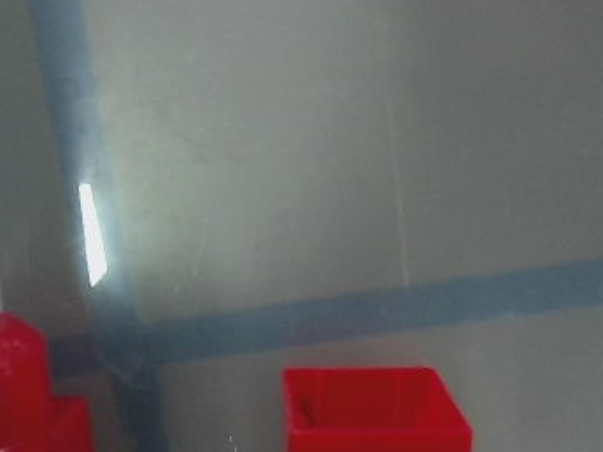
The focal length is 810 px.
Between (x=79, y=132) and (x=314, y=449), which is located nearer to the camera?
(x=314, y=449)

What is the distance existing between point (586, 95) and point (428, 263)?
4.6 centimetres

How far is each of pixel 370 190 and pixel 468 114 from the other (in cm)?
2.5

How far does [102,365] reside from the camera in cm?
17.0

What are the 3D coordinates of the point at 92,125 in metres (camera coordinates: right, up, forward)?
(-0.042, 0.020, 0.161)

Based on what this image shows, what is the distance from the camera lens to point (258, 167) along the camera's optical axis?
0.542 ft

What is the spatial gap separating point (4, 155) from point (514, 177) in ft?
0.340

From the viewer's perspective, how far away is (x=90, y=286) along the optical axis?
0.547 ft

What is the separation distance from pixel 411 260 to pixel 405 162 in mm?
21

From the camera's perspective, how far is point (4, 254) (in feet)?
0.539

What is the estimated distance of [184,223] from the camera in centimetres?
16.6

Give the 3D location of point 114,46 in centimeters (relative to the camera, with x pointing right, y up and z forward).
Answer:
(-3.7, 3.5, 15.9)

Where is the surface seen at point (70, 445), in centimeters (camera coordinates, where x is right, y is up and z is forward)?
(-4.4, -4.2, 15.1)

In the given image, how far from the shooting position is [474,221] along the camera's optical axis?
170mm

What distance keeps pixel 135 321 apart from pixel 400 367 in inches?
2.25

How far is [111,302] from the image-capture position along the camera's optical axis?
168 mm

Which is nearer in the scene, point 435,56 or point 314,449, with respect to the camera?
point 314,449

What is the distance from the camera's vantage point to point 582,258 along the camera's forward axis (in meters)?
0.173

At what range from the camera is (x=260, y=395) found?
0.174m

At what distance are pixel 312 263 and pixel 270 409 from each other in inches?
1.32

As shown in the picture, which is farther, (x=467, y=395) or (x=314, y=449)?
(x=467, y=395)
